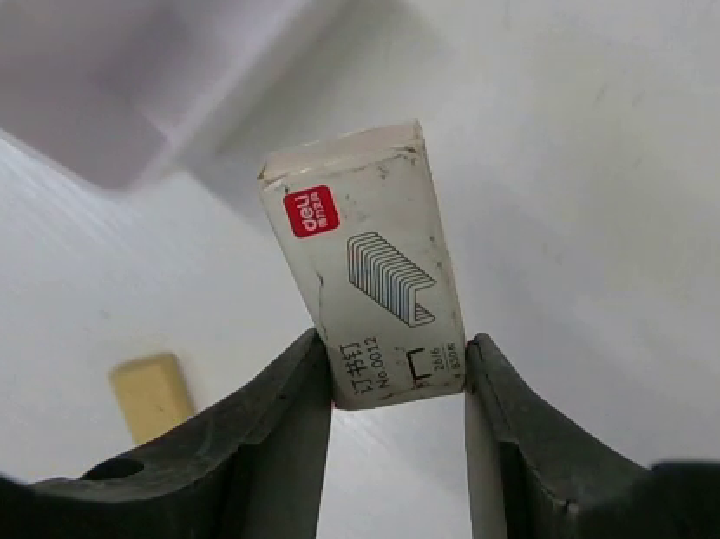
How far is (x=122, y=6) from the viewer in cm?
21.5

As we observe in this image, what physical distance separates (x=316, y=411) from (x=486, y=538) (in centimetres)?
4.1

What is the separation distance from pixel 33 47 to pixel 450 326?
13.7 centimetres

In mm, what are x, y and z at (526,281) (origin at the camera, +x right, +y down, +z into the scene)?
(65, 5, 259)

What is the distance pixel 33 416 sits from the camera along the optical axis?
291 mm

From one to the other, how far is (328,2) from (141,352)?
0.501ft

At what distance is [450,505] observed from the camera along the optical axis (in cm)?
28.8

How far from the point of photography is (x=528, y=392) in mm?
104

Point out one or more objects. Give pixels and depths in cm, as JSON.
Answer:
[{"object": "tan eraser", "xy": [153, 392], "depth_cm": 27.1}]

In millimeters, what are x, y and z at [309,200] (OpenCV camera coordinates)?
(-9, -12, 121)

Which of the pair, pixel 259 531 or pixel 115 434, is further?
pixel 115 434

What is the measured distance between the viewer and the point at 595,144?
0.243 meters

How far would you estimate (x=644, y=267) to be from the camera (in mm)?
254

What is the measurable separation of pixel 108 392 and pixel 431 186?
0.209 meters

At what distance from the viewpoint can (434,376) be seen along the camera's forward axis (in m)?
0.140

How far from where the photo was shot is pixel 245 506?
81 millimetres

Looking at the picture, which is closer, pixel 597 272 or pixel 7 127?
pixel 7 127

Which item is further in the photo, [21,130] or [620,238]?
[620,238]
